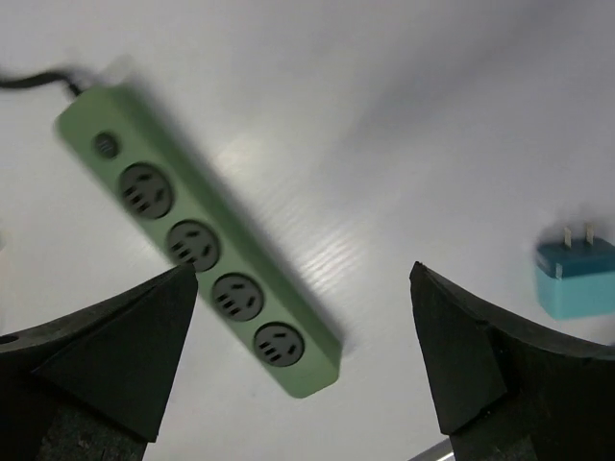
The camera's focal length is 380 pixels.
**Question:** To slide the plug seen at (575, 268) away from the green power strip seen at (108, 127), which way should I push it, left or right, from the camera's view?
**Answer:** Right.

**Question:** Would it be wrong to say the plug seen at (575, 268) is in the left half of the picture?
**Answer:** Yes.

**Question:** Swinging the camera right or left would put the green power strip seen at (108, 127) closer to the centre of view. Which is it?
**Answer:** Left.

